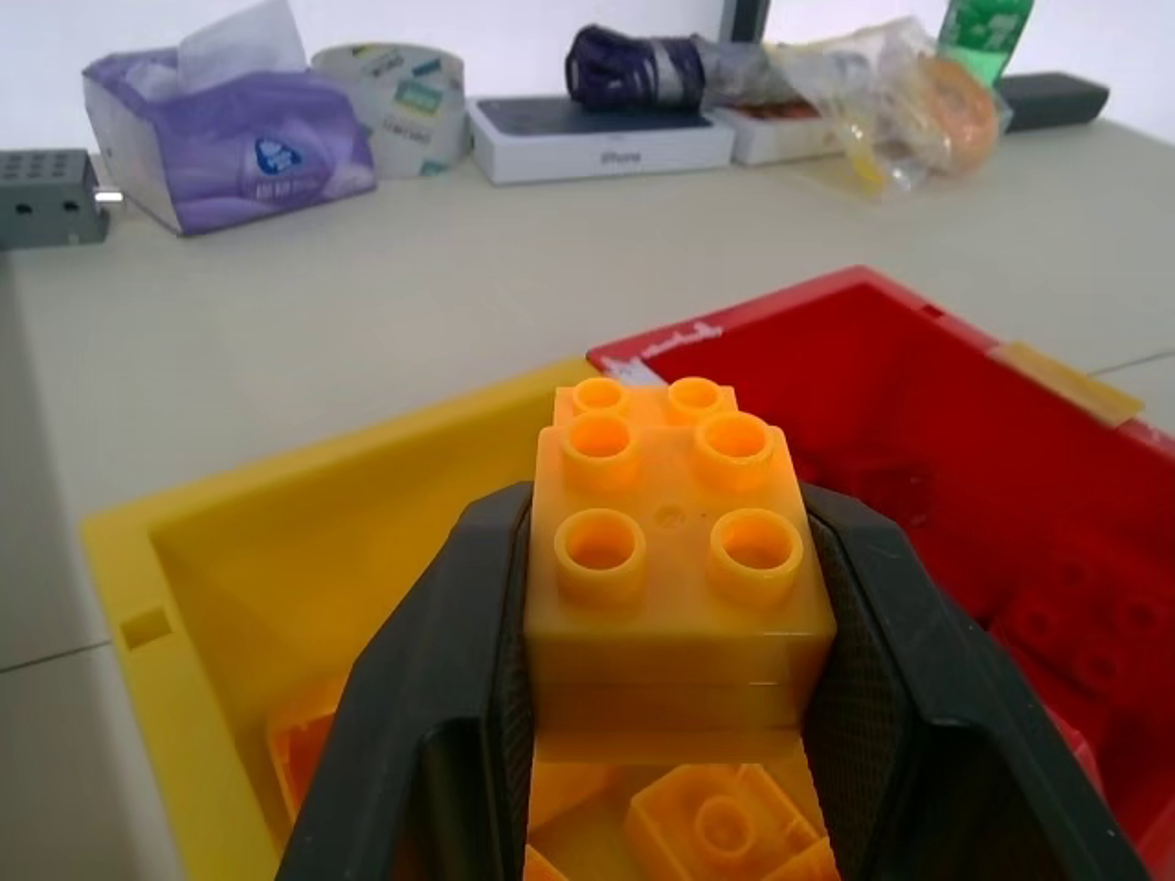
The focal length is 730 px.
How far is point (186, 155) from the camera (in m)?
0.364
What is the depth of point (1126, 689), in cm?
17.9
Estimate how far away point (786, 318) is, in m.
0.222
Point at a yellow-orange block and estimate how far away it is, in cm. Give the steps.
Position in the image: (711, 821)
Endpoints: (625, 823), (808, 823)
Apparent size = 808 - 625 = 183 px
Real size: about 4.0 cm
Depth = focal length * real size / apparent size = 730 * 4.0 / 183 = 16.0 cm
